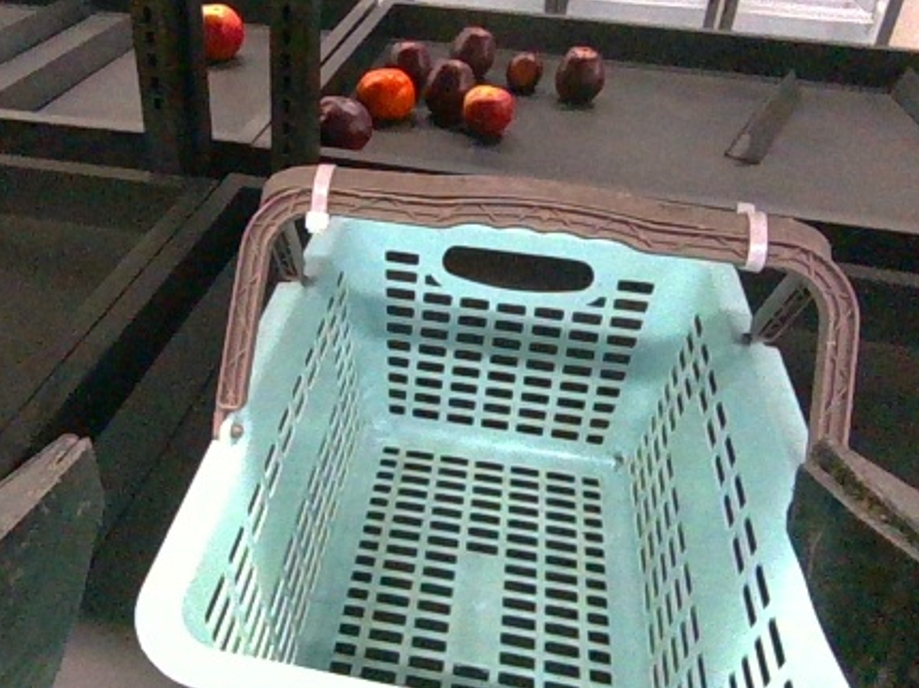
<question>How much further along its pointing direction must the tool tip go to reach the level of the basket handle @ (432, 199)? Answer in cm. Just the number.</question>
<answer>28</answer>
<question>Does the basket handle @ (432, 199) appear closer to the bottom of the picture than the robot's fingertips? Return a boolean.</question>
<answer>false</answer>
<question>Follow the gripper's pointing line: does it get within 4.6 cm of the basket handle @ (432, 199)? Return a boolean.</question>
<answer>false</answer>
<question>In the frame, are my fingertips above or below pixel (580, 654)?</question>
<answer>above</answer>
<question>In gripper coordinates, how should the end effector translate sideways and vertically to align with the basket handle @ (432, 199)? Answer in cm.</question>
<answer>2 right / 9 down</answer>
